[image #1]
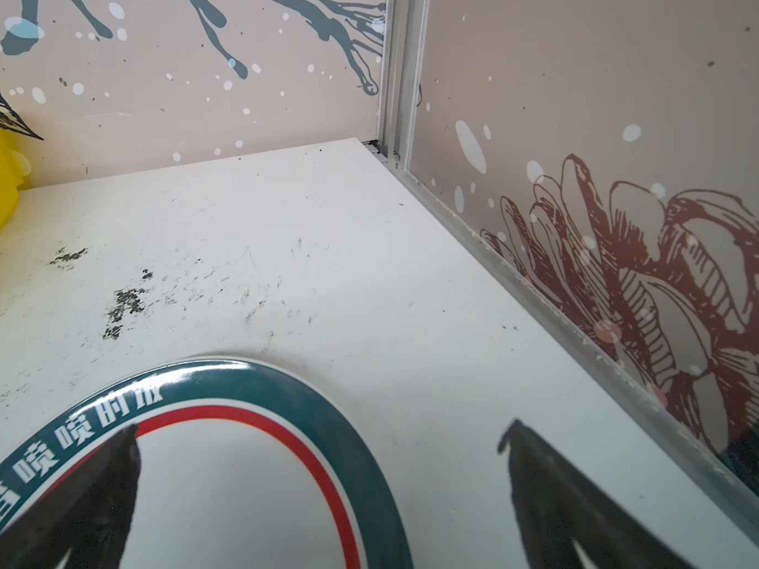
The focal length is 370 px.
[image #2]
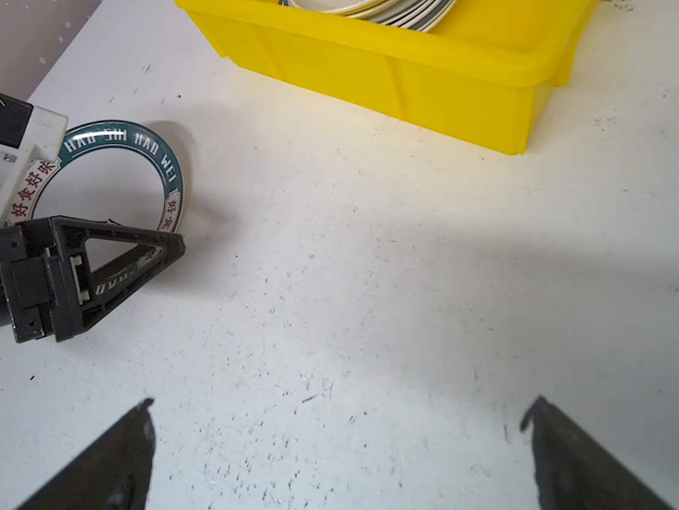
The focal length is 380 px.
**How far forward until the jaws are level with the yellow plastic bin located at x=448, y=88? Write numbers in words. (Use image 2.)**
Twenty centimetres

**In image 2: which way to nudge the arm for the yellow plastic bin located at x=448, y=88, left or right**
Right

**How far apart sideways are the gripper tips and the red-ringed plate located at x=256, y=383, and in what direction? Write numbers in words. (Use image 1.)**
Four centimetres left

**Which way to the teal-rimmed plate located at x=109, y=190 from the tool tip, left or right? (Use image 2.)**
Left

